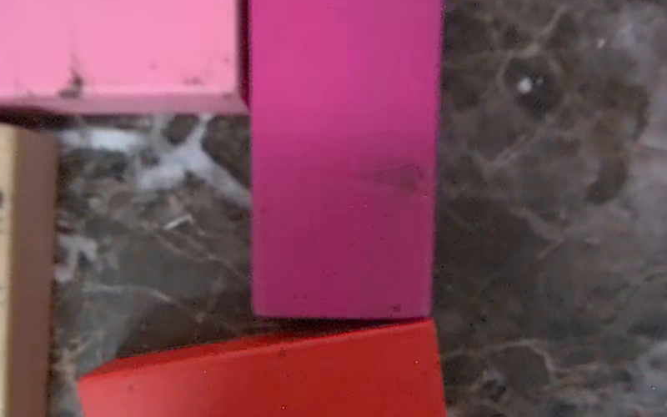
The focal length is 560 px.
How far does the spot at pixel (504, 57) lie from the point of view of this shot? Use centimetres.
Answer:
10.4
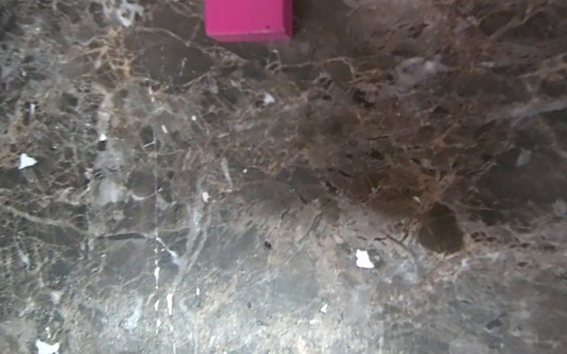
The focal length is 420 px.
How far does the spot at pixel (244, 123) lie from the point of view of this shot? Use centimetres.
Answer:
16.4
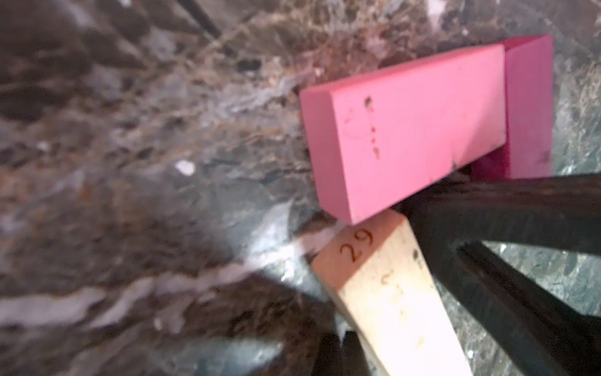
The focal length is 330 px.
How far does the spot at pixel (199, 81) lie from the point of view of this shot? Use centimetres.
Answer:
6.7
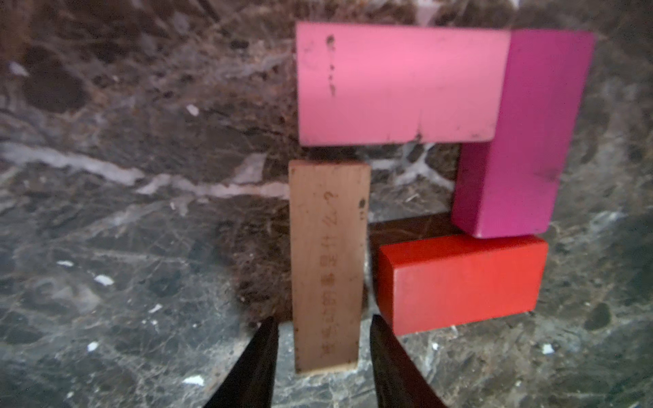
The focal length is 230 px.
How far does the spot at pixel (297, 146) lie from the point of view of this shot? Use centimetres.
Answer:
7.9
